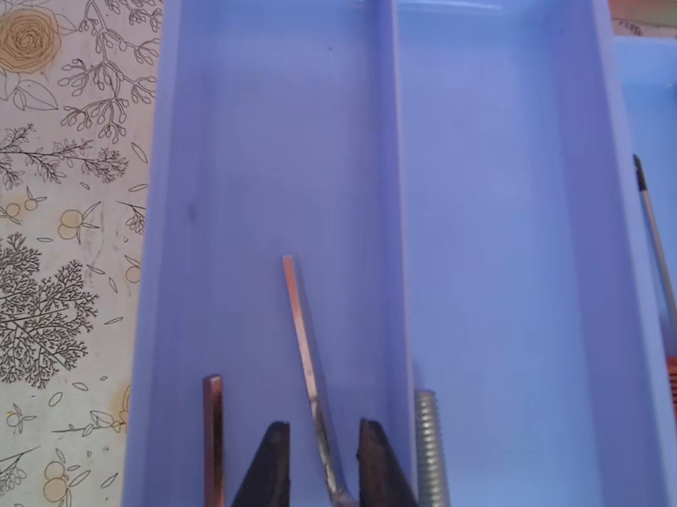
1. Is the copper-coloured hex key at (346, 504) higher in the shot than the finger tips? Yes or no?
No
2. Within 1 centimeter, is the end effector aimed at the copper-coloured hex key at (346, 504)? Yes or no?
No
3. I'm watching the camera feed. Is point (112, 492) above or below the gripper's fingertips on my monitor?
Below
